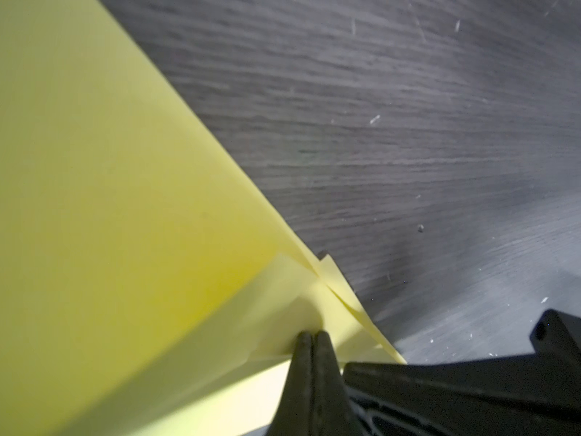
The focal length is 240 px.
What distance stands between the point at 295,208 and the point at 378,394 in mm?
71

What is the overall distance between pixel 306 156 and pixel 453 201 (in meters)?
0.079

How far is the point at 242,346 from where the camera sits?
8.8 centimetres

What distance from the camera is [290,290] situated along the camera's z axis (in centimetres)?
8.8

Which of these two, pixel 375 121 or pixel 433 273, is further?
pixel 433 273

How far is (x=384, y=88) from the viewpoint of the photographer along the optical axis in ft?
0.239

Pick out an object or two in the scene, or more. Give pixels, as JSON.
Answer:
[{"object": "sheet", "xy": [105, 188]}]

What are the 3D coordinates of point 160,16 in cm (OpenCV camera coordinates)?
(-2.6, -3.8, 4.9)

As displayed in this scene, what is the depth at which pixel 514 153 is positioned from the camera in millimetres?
112

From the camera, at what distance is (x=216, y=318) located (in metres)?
0.080

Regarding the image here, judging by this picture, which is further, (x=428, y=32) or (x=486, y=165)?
(x=486, y=165)

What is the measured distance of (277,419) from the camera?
0.198 ft

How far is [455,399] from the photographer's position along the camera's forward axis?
2.90 inches

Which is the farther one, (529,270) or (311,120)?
(529,270)

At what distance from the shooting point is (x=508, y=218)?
13.2 cm

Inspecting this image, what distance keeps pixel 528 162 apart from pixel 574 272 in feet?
0.670

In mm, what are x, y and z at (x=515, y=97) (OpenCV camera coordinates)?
(100, -50, 99)

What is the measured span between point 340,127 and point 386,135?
19 mm
